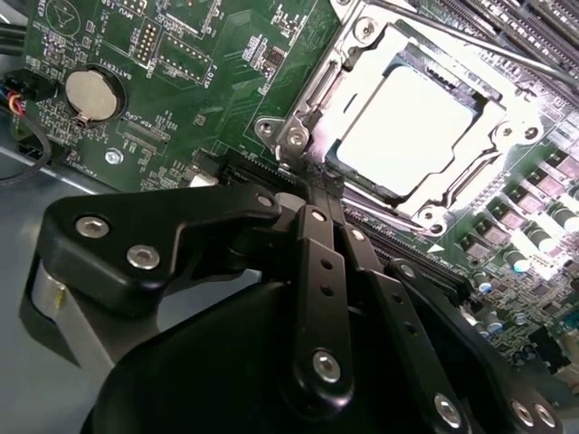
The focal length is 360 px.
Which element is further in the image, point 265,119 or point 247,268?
point 265,119

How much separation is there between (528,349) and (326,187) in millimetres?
169

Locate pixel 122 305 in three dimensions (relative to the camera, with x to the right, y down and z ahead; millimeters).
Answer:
(-31, 17, 68)

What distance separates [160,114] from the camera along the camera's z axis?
149 millimetres

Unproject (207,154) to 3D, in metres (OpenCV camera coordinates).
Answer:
(-0.035, -0.027, 0.157)

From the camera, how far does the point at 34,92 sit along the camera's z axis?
0.134m

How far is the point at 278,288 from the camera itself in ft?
0.290

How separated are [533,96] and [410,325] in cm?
10.7

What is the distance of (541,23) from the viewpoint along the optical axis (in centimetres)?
12.4

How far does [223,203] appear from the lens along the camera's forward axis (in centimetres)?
10.1

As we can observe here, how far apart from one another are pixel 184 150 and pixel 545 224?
0.562ft

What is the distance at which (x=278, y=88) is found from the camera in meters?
0.141

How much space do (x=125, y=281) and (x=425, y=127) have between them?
0.395ft

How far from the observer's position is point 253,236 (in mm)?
108

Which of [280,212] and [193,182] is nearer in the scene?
[280,212]

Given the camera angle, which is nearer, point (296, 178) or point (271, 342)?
point (271, 342)

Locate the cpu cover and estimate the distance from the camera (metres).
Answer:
(312, 99), 0.137 metres

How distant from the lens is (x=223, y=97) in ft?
0.473
